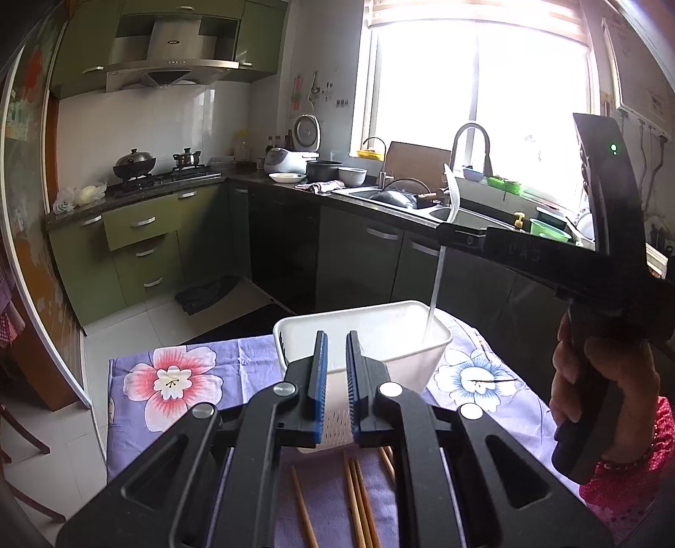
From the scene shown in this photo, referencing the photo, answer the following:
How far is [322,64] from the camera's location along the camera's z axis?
4.628 ft

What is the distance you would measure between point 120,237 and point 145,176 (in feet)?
2.032

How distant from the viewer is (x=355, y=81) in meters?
1.326

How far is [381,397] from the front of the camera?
0.256 ft

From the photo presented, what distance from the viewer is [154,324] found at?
4.472 feet

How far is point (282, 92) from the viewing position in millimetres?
1661

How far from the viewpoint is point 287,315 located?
1597 millimetres

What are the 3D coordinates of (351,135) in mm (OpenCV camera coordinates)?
(103, -909, 1500)

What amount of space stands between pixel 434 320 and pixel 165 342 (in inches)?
60.61

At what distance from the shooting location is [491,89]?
0.935 meters

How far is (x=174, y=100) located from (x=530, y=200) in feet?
8.145

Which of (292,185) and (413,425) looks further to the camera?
(292,185)

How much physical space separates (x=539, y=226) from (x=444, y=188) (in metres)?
0.499

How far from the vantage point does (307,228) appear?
1202 millimetres

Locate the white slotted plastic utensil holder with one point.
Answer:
(363, 337)

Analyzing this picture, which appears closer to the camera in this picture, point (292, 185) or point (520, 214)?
point (520, 214)

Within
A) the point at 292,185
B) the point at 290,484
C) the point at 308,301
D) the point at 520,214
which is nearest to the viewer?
the point at 290,484

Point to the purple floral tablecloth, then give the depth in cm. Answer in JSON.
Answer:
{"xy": [203, 358], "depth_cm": 35.2}

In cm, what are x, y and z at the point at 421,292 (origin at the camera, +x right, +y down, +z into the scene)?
(30.9, 5.9, 89.7)
